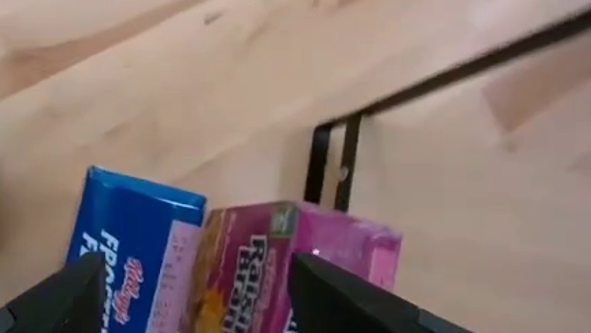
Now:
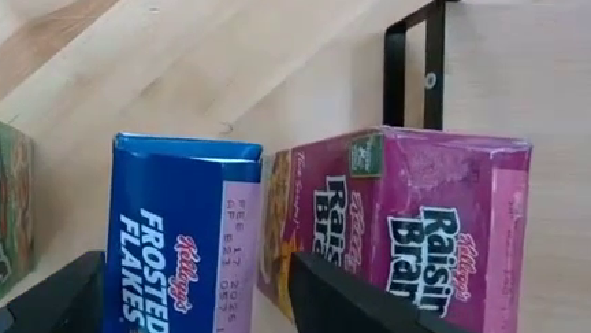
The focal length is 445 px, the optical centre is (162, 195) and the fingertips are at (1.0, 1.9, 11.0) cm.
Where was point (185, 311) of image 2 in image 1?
[123, 322]
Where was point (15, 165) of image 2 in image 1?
out of view
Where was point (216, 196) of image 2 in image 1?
[165, 231]
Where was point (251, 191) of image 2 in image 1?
[192, 232]
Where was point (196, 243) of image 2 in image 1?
[142, 266]
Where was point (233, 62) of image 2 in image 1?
[189, 125]
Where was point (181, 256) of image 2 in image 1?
[128, 275]
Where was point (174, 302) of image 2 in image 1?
[115, 313]
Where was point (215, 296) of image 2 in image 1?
[150, 313]
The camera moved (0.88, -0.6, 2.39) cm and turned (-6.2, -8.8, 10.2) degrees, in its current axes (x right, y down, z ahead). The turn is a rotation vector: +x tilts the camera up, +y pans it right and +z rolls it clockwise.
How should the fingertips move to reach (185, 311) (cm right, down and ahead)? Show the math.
Match in image 1: (123, 322)
Lens distortion: small
With the camera's turn undone = (123, 322) rotated by (6.2, 8.8, -10.2) degrees = (210, 270)
Parallax in y = 270 - 311 = -41 px
Pixels from centre = 270 - 195 = 75 px
Depth = (focal length * move down - pixels from centre * move ahead) / parallax = (445 * (-0.6) - 75 * 2.39) / (-41) = (-267 - 179.25) / (-41) = -446.25 / (-41) = 10.9 cm
Right of the camera = (x - centre x) * depth / focal length = (185 - 162) * 10.9 / 445 = 0.6 cm
Down from the camera = (y - centre y) * depth / focal length = (311 - 195) * 10.9 / 445 = 2.8 cm
Offset = (right, down, depth) - fingertips = (0.6, 2.8, 10.9) - (1.0, 1.9, 11.0) = (-0.4, 0.9, -0.1) cm
Between the fingers? yes
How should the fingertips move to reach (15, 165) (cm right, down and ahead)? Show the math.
Match in image 1: out of view, so can't triangulate
Estimated depth ≈ 19.9 cm
Right of the camera = (x - centre x) * depth / focal length = (15 - 162) * 19.9 / 445 = -6.6 cm
Down from the camera = (y - centre y) * depth / focal length = (165 - 195) * 19.9 / 445 = -1.3 cm
Offset = (right, down, depth) - fingertips = (-6.6, -1.3, 19.9) - (1.0, 1.9, 11.0) = (-7.6, -3.2, 8.9) cm
Between the fingers? no
